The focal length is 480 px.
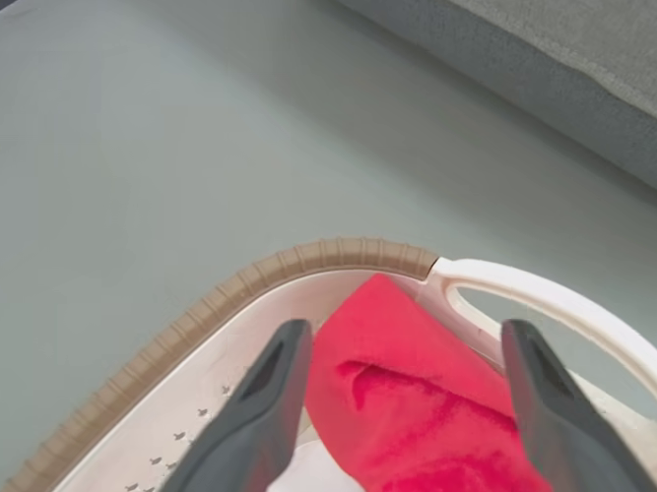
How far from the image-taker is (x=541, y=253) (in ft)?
1.26

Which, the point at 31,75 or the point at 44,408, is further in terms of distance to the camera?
the point at 31,75

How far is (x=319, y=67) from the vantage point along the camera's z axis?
1.572ft

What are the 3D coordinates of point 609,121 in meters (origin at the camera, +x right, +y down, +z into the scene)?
(0.185, -0.084, 0.296)

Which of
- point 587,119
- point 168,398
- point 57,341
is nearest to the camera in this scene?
point 168,398

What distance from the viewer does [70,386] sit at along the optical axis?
0.36 m

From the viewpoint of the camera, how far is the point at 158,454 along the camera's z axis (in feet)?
0.68

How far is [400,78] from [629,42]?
0.806 feet

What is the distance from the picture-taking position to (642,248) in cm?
38.1

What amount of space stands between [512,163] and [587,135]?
99mm

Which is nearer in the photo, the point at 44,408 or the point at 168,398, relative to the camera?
the point at 168,398

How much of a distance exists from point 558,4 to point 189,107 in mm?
323

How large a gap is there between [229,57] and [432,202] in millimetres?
244

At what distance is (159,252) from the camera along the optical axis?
0.40 m

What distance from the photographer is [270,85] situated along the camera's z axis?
1.548ft

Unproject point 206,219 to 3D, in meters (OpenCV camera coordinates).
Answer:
(-0.096, -0.020, 0.411)

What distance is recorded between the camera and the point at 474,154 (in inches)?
16.83

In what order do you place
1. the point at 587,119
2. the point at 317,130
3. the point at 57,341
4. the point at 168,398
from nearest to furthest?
the point at 168,398, the point at 587,119, the point at 57,341, the point at 317,130

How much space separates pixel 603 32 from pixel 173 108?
356mm

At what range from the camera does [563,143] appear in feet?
1.40

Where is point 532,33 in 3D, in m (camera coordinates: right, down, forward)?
(0.126, -0.133, 0.288)

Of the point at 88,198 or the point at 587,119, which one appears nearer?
the point at 587,119

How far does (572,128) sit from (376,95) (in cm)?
19.3
